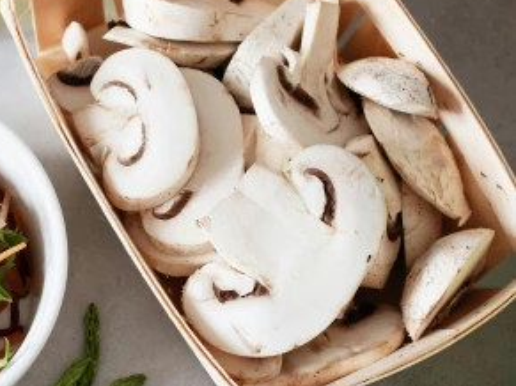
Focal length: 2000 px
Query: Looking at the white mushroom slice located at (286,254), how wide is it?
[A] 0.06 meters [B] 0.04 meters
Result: [A] 0.06 meters
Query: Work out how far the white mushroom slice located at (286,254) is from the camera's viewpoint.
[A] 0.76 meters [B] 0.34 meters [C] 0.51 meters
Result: [A] 0.76 meters
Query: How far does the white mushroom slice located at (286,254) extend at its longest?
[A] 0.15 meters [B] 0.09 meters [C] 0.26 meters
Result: [B] 0.09 meters
